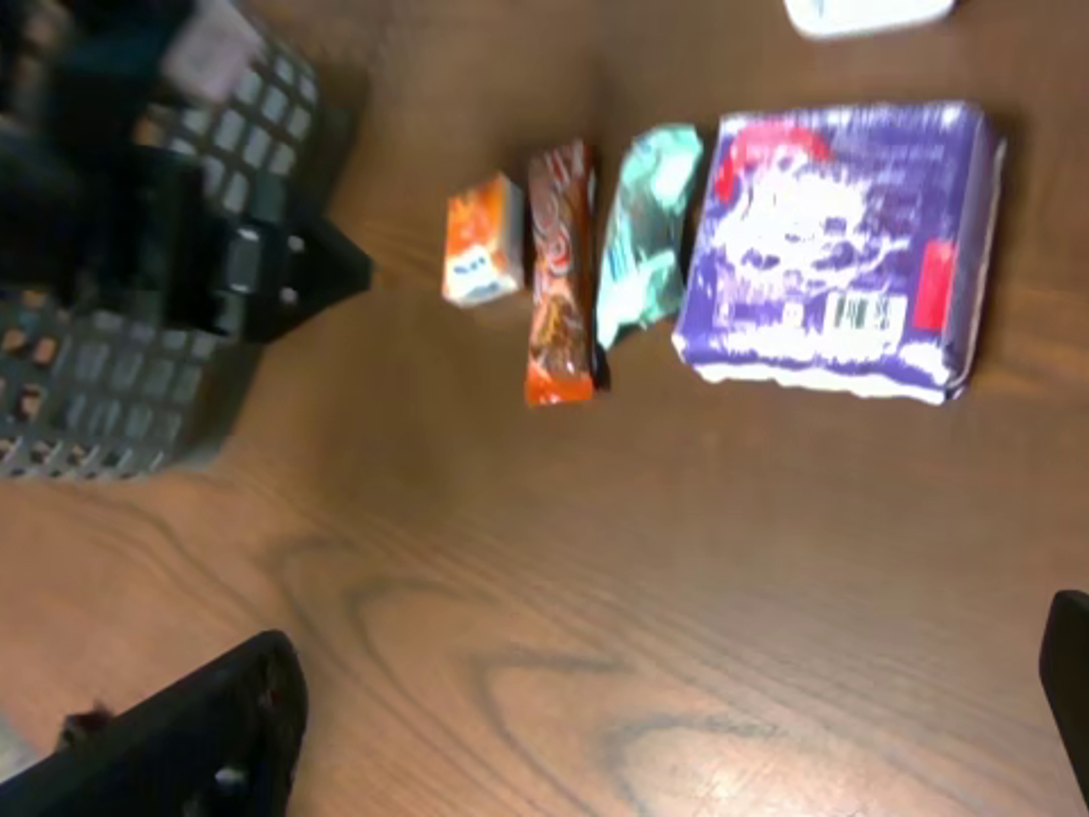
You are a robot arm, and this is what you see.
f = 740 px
Let's figure out how wide the mint-green packet seen at (643,287) is. Use m. Reply in plain English.
The physical width of the mint-green packet seen at (643,287) comes out to 0.039 m.
I need the length of the mint-green packet seen at (643,287). Use m. Reply in plain English.
Measured along its longest side, the mint-green packet seen at (643,287) is about 0.109 m.
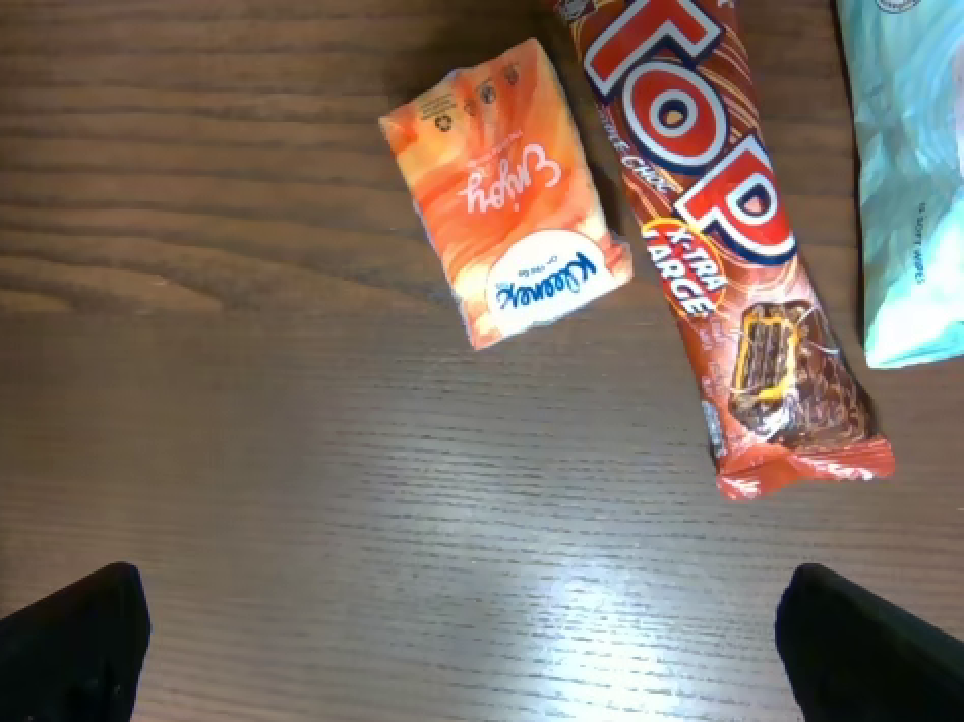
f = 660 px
Let's figure out how wide the orange packet seen at (485,143) is. Use m. Reply in plain English.
The physical width of the orange packet seen at (485,143) comes out to 0.048 m.
I need the length of the orange packet seen at (485,143). Use m. Reply in plain English.
Measured along its longest side, the orange packet seen at (485,143) is about 0.074 m.
